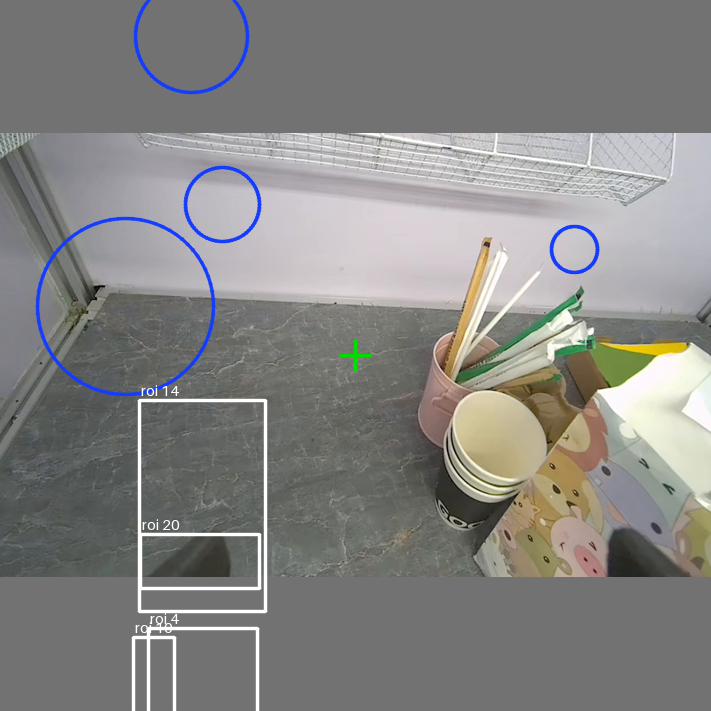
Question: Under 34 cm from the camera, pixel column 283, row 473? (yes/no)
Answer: no

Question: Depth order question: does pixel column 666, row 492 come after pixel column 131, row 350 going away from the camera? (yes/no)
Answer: no

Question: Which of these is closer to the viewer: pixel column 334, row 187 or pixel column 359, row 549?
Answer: pixel column 359, row 549

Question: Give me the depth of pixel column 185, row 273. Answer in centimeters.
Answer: roughly 66.4 cm

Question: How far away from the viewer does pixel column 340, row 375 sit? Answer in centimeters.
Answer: roughly 56.2 cm

